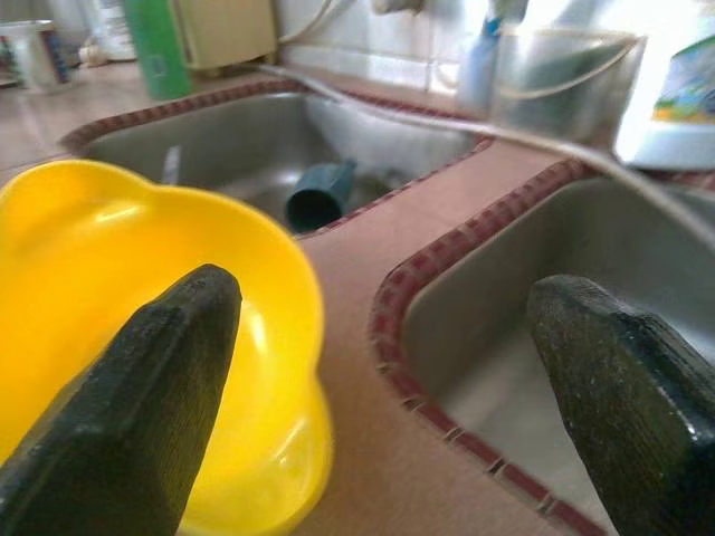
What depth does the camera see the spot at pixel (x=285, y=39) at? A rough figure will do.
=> 757 millimetres.
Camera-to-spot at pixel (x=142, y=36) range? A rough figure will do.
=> 581 millimetres.
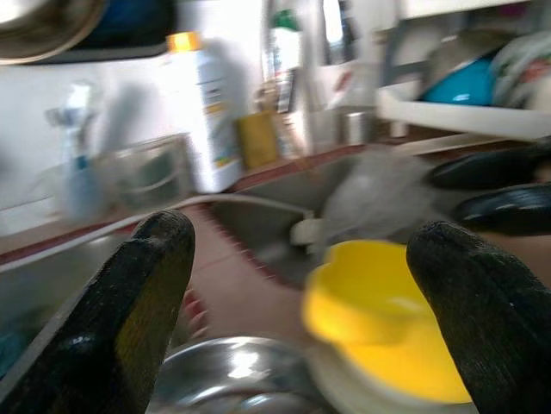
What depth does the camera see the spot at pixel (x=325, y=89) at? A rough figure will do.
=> 706 millimetres.
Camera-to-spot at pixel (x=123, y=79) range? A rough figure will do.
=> 512 millimetres.
